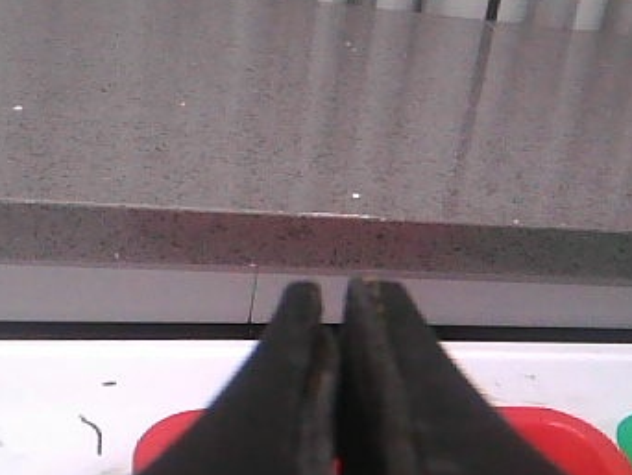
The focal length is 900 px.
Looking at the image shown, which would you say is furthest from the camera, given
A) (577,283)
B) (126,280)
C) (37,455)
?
(577,283)

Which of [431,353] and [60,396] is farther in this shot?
[60,396]

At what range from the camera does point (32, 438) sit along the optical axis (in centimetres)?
51.2

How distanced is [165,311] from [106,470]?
0.133m

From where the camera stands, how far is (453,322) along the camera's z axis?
652 millimetres

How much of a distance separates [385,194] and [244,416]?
1.797 feet

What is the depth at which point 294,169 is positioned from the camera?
0.654m

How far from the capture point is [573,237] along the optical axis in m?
0.626

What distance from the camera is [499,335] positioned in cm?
66.5

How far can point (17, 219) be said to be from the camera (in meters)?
0.554

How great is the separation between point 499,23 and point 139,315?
0.830m

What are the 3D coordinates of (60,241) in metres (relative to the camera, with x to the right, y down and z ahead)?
(-0.156, 0.002, 0.566)

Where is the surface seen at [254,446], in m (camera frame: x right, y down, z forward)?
(-0.005, 0.018, 0.081)

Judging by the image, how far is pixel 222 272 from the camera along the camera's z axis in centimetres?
59.9

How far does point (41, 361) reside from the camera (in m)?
0.575

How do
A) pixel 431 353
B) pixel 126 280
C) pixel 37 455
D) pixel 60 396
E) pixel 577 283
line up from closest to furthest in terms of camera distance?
pixel 431 353 < pixel 37 455 < pixel 60 396 < pixel 126 280 < pixel 577 283

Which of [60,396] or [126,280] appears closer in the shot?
[60,396]

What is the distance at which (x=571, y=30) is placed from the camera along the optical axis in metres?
1.292

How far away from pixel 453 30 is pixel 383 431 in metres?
1.133

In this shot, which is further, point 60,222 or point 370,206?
point 370,206

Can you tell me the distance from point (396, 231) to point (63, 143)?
0.240 meters

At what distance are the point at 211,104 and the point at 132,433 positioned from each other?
322mm

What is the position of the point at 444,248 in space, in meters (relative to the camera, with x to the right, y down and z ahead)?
(0.087, 0.007, 0.613)
